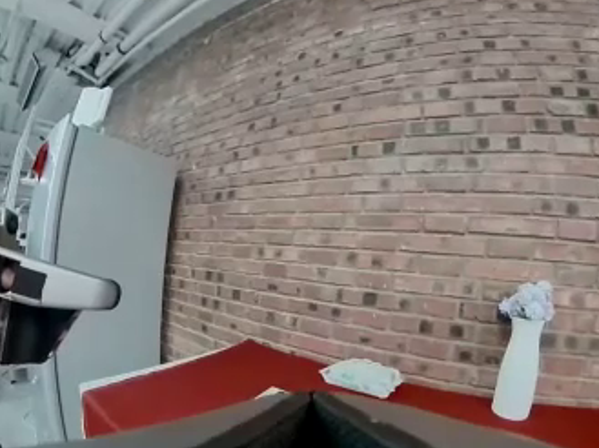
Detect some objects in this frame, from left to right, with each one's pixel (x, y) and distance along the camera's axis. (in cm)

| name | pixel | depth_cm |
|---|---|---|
| white vase | [517, 377] | 51.5 |
| light purple flower | [534, 299] | 50.8 |

